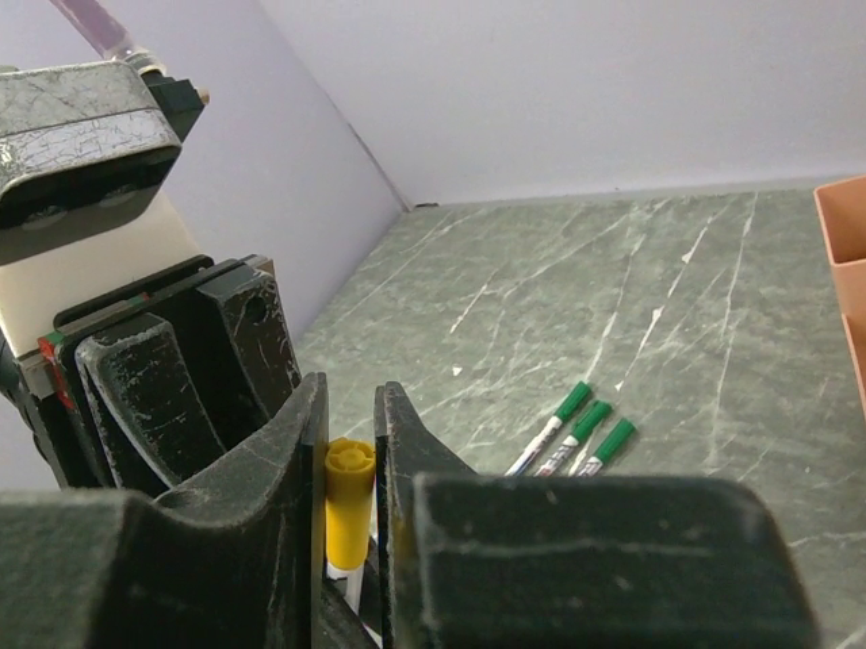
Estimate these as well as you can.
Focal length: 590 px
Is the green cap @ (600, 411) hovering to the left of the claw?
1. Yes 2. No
2
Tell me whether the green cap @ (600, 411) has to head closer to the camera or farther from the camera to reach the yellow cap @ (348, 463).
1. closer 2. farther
1
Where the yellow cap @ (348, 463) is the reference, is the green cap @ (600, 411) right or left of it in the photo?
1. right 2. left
1
